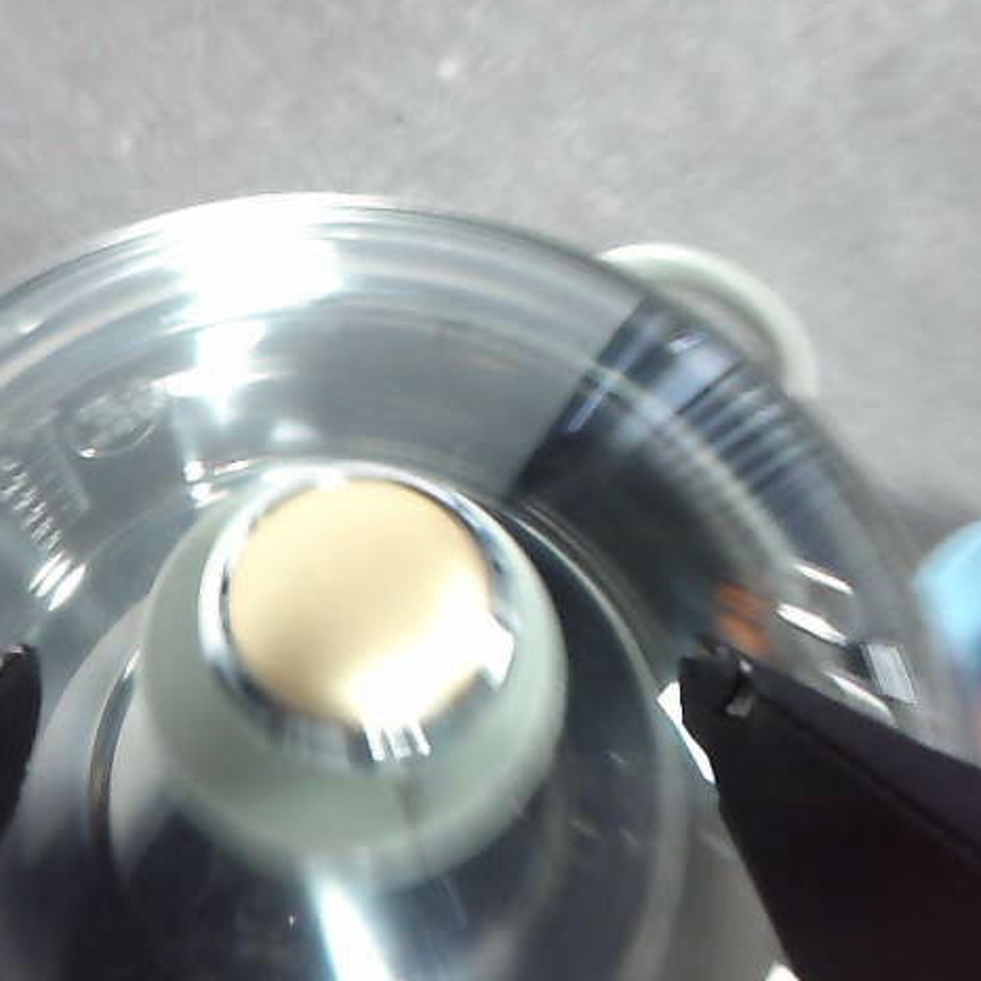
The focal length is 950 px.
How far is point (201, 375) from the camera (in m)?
0.24
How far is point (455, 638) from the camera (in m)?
0.14
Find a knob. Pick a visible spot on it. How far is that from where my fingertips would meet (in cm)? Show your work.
Where the fingertips would meet: at (364, 670), depth ≈ 13.3 cm
Knob: at (350, 605), depth ≈ 14.1 cm
Ahead = object depth - fingertip depth = 14.1 - 13.3 = 0.8 cm
Right of the fingertips ≈ -0.2 cm
Down from the fingertips ≈ -0.8 cm
Total distance = √(ahead² + right² + down²) = √(0.8² + (-0.2)² + (-0.8)²) = 1.1 cm
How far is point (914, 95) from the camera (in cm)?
45.4
